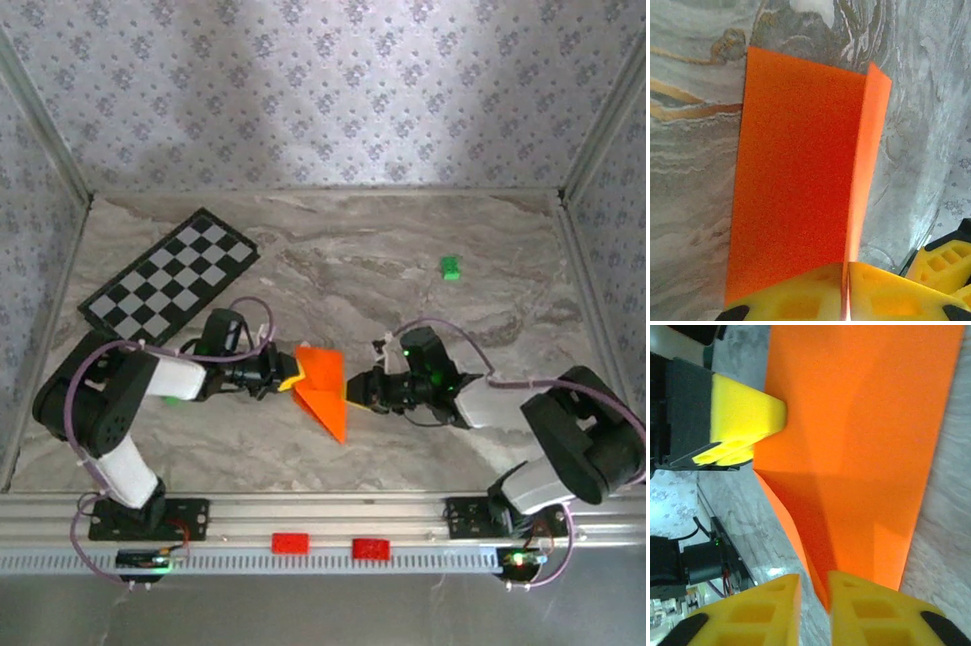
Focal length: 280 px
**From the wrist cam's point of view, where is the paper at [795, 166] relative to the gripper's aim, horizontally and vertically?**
Left: 1.5 centimetres / up: 3.7 centimetres

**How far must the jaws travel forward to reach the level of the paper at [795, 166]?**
0.9 centimetres

